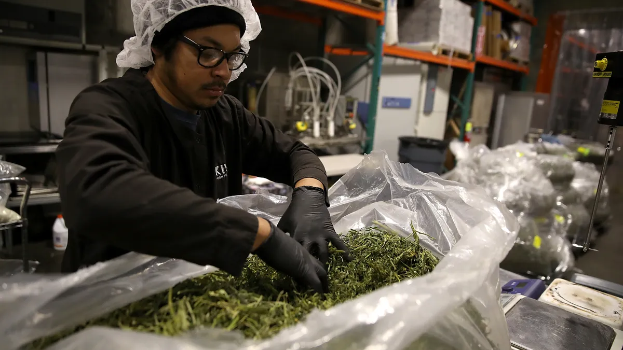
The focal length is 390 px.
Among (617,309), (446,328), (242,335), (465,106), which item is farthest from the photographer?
(465,106)

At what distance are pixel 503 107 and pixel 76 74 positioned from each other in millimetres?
4403

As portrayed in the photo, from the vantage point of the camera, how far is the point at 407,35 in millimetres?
3574

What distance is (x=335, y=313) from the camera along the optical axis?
1.79ft

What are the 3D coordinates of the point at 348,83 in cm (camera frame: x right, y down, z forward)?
(32, -80, 344)

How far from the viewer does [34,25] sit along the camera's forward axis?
2277 mm

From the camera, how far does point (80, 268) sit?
84 centimetres

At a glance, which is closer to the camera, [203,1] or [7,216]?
[203,1]

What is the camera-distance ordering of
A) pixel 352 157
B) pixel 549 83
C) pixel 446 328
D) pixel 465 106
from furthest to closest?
pixel 549 83 → pixel 465 106 → pixel 352 157 → pixel 446 328

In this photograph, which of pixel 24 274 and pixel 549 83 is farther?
pixel 549 83

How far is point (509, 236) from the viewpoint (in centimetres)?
81

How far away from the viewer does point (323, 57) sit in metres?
3.52

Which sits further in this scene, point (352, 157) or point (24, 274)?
point (352, 157)

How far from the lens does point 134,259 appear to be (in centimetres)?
69

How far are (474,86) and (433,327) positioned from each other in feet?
13.8

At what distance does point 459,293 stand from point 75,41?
2.68 meters

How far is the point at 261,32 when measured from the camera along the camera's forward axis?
10.9 feet

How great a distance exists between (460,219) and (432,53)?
8.85 feet

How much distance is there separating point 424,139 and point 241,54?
2.64 m

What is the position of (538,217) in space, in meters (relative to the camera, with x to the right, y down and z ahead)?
(1.44, 0.27, 2.50)

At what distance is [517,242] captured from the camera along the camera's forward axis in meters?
2.28

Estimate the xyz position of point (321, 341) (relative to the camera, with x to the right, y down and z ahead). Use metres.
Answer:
(0.01, 0.22, 0.52)

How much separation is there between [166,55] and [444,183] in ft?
2.52
